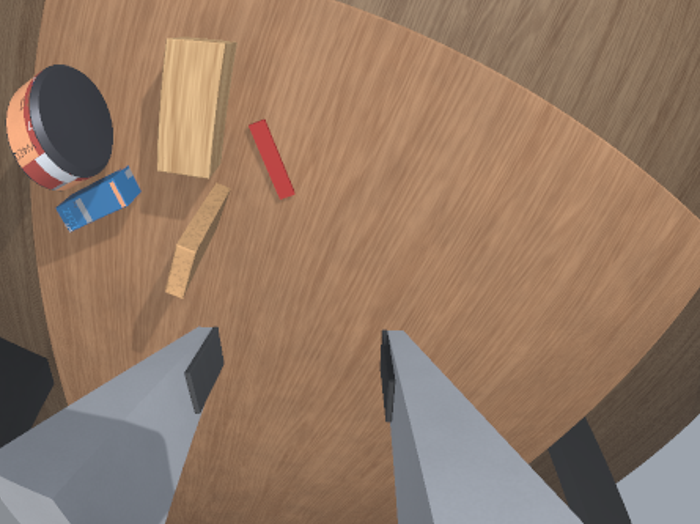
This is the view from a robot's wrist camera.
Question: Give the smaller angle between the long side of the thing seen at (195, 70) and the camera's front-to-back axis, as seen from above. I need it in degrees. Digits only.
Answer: 17

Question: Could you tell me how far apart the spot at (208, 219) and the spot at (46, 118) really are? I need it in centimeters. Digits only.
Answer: 13

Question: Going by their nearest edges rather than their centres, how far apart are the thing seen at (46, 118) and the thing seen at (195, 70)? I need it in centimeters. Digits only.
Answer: 4

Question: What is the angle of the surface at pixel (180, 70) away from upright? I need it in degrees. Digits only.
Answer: 90

